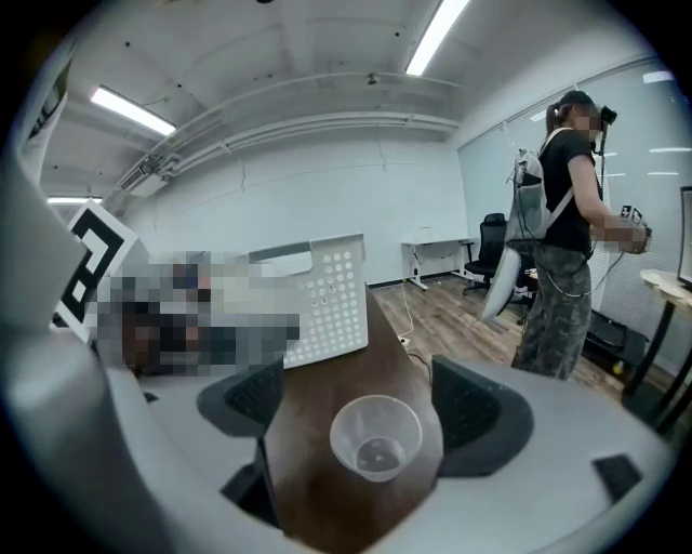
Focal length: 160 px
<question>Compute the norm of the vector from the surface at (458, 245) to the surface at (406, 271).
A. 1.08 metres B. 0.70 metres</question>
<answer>A. 1.08 metres</answer>
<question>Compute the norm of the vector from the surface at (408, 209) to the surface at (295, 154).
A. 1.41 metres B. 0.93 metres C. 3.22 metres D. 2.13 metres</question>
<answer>D. 2.13 metres</answer>
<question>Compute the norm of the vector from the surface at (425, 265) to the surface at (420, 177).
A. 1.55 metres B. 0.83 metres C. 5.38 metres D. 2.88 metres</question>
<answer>A. 1.55 metres</answer>
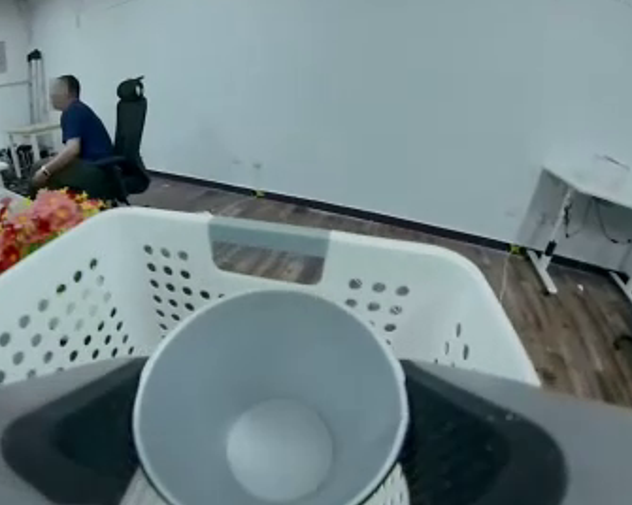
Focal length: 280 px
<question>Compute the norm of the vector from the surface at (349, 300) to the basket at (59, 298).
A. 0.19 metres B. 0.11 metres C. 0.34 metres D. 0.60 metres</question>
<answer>A. 0.19 metres</answer>
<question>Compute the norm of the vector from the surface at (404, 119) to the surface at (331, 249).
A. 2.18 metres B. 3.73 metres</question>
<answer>A. 2.18 metres</answer>
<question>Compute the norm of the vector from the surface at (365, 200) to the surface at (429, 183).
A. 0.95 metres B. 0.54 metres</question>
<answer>B. 0.54 metres</answer>
